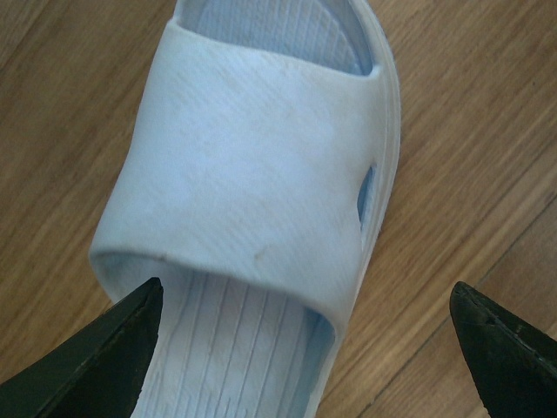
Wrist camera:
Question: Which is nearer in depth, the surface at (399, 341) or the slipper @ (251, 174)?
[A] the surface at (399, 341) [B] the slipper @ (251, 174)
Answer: B

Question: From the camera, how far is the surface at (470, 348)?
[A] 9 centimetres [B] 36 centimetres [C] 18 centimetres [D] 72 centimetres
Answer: A

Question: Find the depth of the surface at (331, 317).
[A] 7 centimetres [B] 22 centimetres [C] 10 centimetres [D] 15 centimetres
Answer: C

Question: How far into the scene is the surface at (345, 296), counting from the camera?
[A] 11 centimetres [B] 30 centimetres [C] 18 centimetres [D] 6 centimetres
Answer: A

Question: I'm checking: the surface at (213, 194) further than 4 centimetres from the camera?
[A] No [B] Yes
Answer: B

